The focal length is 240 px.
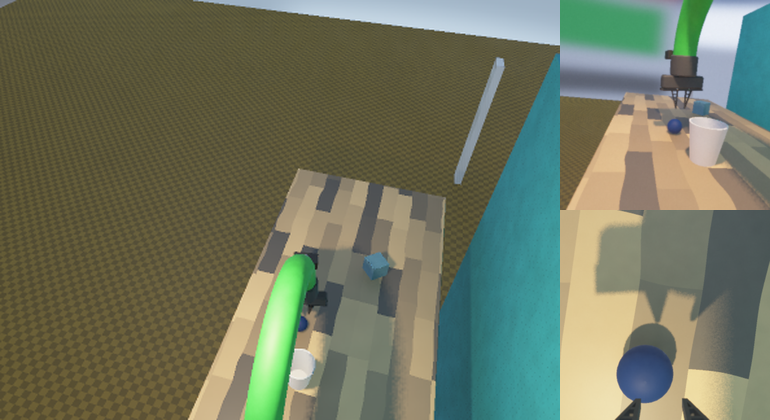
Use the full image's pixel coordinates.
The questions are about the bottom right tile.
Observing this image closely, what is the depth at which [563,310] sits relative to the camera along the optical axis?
197 millimetres

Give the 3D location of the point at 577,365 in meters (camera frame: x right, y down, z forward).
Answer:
(-0.073, 0.042, 0.201)

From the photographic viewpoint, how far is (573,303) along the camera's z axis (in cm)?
19.7

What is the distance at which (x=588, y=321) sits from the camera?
0.654 ft

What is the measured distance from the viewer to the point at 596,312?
19.9 cm

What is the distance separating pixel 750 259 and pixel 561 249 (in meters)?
0.16

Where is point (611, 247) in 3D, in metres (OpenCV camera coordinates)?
(-0.044, -0.055, 0.197)

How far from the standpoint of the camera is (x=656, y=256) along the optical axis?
0.20 metres

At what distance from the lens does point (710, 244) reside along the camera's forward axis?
203 mm

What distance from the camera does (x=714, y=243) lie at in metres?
0.20

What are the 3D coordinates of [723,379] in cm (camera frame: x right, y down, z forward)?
(5.0, 5.5, 21.1)

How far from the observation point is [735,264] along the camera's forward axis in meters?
0.21

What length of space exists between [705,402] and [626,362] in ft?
0.28

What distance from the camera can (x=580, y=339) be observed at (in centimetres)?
20.0
